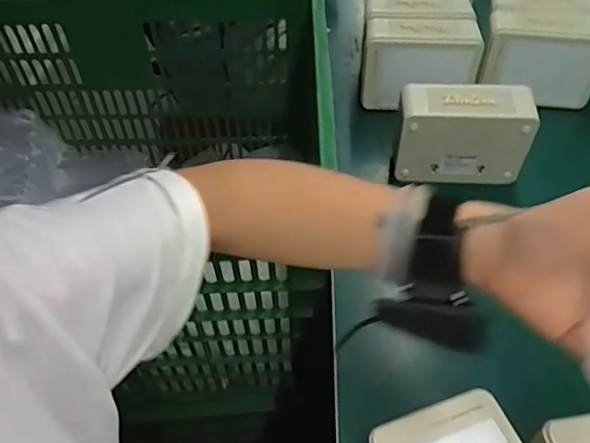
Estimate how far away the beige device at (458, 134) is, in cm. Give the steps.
Edges: (398, 133), (537, 133)
Actual size ~ 15.6 cm
Size in pixels = 537 - 398 = 139 px
Focal length ~ 530 px
Depth = focal length * actual size / size in pixels = 530 * 15.6 / 139 = 59.5 cm
